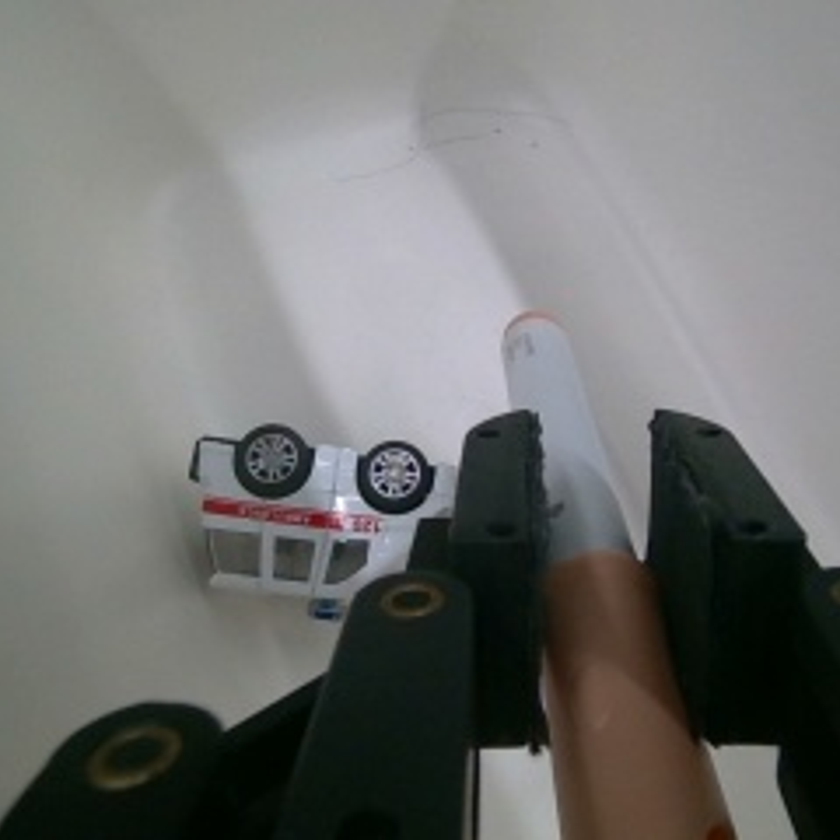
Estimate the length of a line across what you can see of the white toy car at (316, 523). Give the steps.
Physical size ≈ 3.8 cm
Endpoints: (306, 595), (327, 446)
Size in the image = √((327 - 306)² + (595 - 446)²) = 150 px
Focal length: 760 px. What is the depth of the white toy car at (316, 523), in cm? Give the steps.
Distance from the camera = focal length × physical size / size in the image = 760 × 3.8 / 150 = 19.3 cm
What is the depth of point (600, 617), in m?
0.087
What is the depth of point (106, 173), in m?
0.217
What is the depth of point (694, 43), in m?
0.212
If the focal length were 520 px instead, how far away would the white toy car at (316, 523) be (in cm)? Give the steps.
Distance from the camera = focal length × physical size / size in the image = 520 × 3.8 / 150 = 13.2 cm
